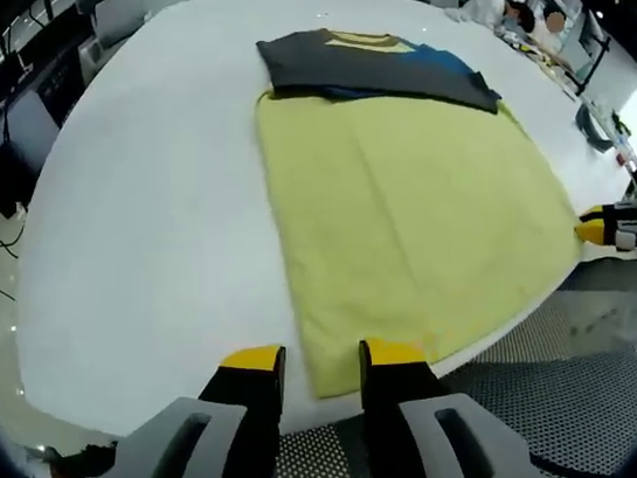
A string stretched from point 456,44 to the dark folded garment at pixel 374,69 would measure 0.39 m.
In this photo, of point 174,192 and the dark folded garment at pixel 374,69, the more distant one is the dark folded garment at pixel 374,69.
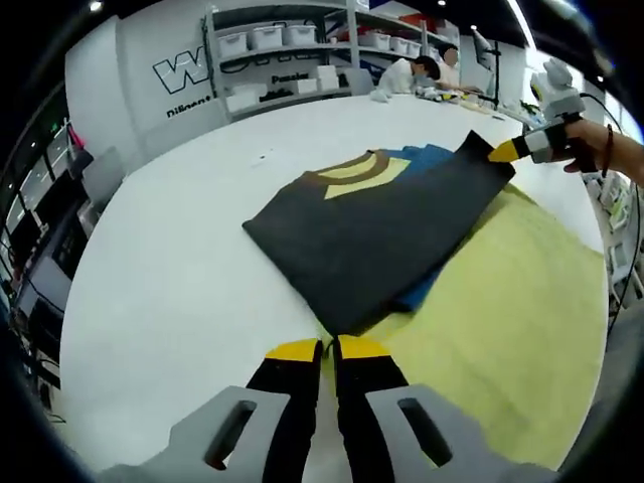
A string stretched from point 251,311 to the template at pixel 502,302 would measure 0.20 m.
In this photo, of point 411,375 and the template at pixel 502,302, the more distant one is the template at pixel 502,302.
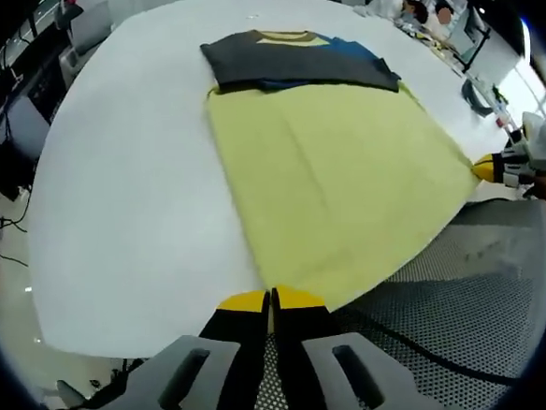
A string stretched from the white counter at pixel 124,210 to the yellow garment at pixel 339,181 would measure 0.20 m.
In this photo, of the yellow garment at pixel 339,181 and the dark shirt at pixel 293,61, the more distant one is the dark shirt.
